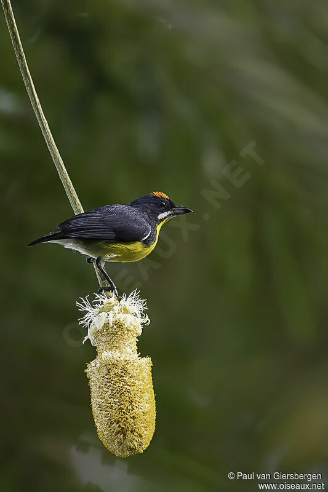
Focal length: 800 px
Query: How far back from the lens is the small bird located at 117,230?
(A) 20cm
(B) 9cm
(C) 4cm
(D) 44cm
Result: D
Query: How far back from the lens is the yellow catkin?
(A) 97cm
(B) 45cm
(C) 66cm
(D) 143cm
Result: B
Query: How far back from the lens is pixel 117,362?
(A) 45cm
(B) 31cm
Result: A
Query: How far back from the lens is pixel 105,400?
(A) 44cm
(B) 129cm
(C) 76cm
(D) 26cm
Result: A
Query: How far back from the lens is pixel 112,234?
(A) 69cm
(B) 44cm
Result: B
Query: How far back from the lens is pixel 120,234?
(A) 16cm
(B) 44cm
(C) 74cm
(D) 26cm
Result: B
